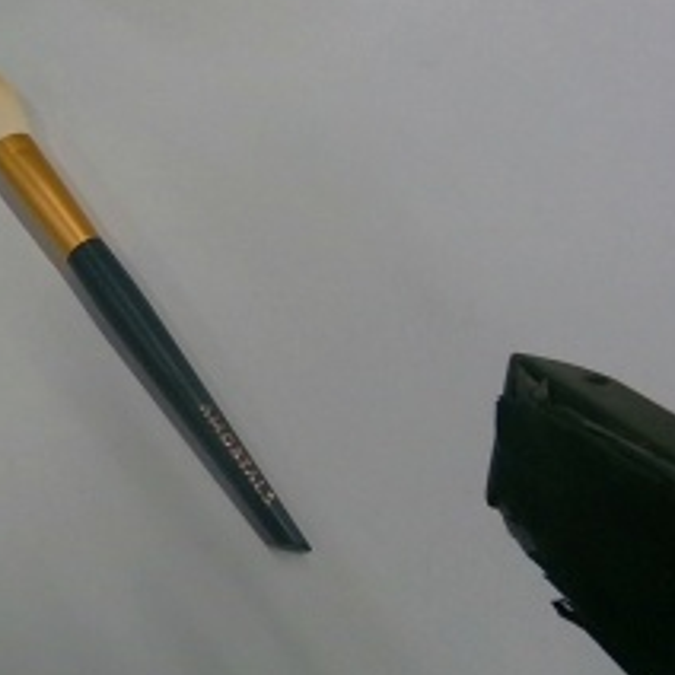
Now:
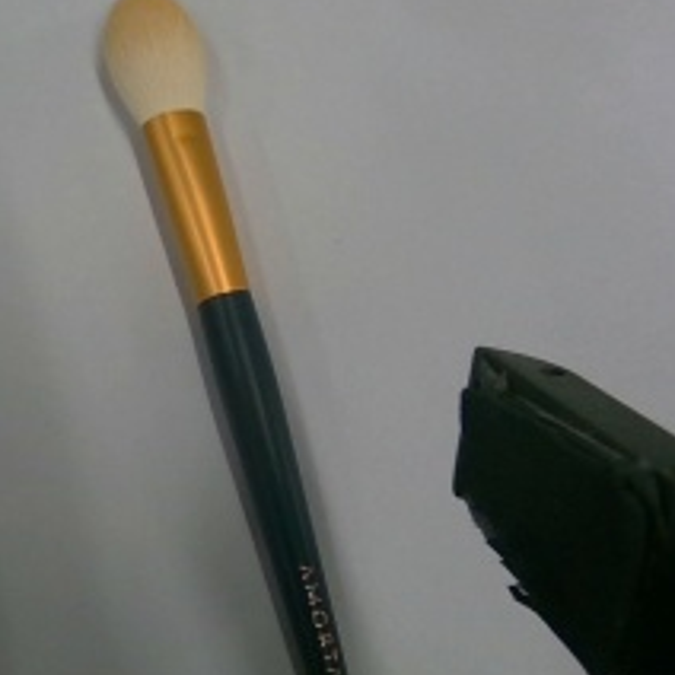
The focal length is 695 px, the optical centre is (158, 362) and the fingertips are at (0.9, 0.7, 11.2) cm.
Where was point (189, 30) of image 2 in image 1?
[3, 85]
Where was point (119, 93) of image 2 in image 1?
out of view
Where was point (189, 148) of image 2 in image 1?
[27, 158]
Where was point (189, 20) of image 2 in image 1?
[2, 80]
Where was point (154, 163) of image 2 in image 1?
[6, 178]
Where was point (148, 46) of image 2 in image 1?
out of view
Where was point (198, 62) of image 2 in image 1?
[16, 103]
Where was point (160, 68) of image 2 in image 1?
out of view
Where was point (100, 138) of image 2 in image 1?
out of view
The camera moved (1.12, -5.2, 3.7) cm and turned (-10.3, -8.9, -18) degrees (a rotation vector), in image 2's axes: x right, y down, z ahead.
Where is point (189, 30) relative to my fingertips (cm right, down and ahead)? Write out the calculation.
In image 1: (3, 85)
Lens distortion: small
With the camera's turn undone = (3, 85) rotated by (10.3, 8.9, 18) degrees = (223, -88)
Disparity in y = -88 - 30 = -118 px
Pixels from centre = -88 - 362 = -450 px
Depth = (focal length * move down - pixels from centre * move ahead) / disparity = (695 * (-5.2) - (-450) * 3.7) / (-118) = (-3614 - (-1665)) / (-118) = -1949 / (-118) = 16.5 cm
Right of the camera = (x - centre x) * depth / focal length = (189 - 158) * 16.5 / 695 = 0.7 cm
Down from the camera = (y - centre y) * depth / focal length = (30 - 362) * 16.5 / 695 = -7.9 cm
From the fingertips = (right, down, depth) - fingertips = (0.7, -7.9, 16.5) - (0.9, 0.7, 11.2) = (-0.2, -8.6, 5.3) cm
Between the fingers? no
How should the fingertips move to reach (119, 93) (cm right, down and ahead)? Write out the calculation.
In image 1: out of view, so can't triangulate
Depth ≈ 16.3 cm
Right of the camera = (x - centre x) * depth / focal length = (119 - 158) * 16.3 / 695 = -0.9 cm
Down from the camera = (y - centre y) * depth / focal length = (93 - 362) * 16.3 / 695 = -6.3 cm
From the fingertips = (right, down, depth) - fingertips = (-0.9, -6.3, 16.3) - (0.9, 0.7, 11.2) = (-1.8, -7.0, 5.1) cm
Between the fingers? no
